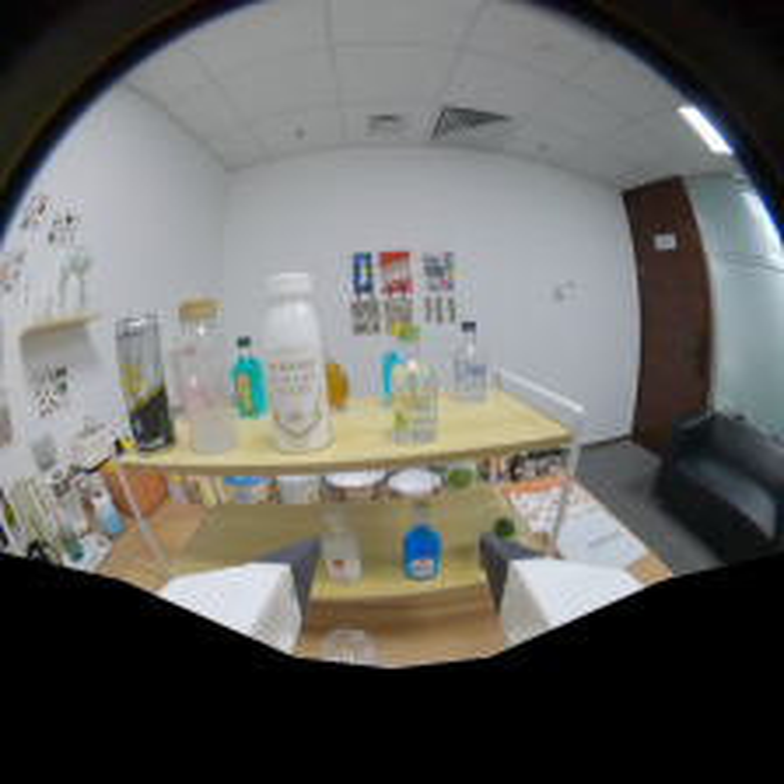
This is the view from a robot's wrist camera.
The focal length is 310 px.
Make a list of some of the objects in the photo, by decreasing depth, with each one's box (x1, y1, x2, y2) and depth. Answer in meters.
wall poster: [378, 252, 413, 298], 1.923 m
bowl: [388, 469, 441, 497], 0.743 m
bowl: [326, 472, 385, 500], 0.701 m
clear glass bottle: [326, 354, 350, 413], 0.354 m
clear glass bottle: [382, 322, 402, 410], 0.347 m
clear glass bottle: [455, 322, 486, 402], 0.346 m
blue bottle: [231, 336, 266, 420], 0.342 m
blue bottle: [402, 500, 441, 581], 0.284 m
clear glass bottle: [322, 508, 360, 584], 0.280 m
clear drinking glass: [318, 630, 382, 665], 0.252 m
clear glass bottle: [388, 326, 438, 444], 0.244 m
clear glass bottle: [175, 298, 238, 455], 0.229 m
white bottle: [262, 273, 332, 452], 0.227 m
black can: [116, 315, 175, 455], 0.215 m

